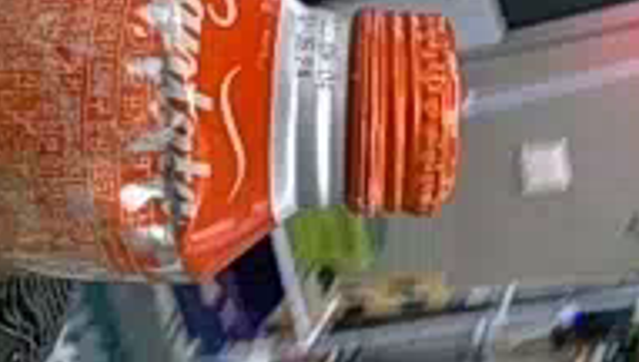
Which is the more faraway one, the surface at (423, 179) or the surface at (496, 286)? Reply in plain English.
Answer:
The surface at (496, 286) is deeper.
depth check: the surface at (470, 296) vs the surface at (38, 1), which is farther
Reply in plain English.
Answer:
I'd go with the surface at (470, 296).
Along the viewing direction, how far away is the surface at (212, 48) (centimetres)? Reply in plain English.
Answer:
Estimated at 12.4 cm.
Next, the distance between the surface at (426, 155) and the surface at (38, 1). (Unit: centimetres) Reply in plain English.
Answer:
Straight line: 7.6 cm.
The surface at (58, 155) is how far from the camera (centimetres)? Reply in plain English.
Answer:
Approximately 12.3 cm.
